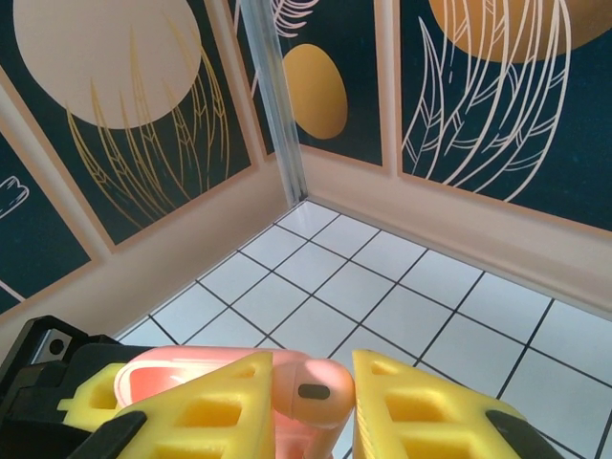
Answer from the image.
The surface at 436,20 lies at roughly 48.0 centimeters from the camera.
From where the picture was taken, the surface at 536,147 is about 47.9 centimeters away.
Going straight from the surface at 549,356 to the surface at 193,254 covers 60.9 centimeters.
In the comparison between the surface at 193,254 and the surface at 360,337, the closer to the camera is the surface at 360,337.
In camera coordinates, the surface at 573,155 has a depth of 45.5 centimeters.
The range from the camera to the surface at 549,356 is 47.6 centimeters.
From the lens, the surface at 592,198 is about 46.5 centimeters away.
